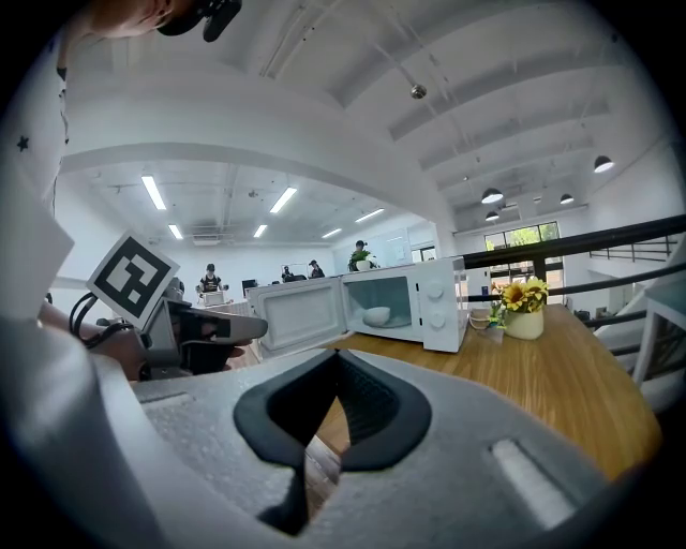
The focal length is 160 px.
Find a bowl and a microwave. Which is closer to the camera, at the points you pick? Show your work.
Bowl: pixel (378, 316), depth ≈ 57.6 cm
Microwave: pixel (429, 300), depth ≈ 39.4 cm
Compare the depths: 39.4 < 57.6
Answer: microwave
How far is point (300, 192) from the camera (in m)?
3.900
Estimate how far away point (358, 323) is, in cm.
65.1
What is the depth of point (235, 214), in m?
4.168
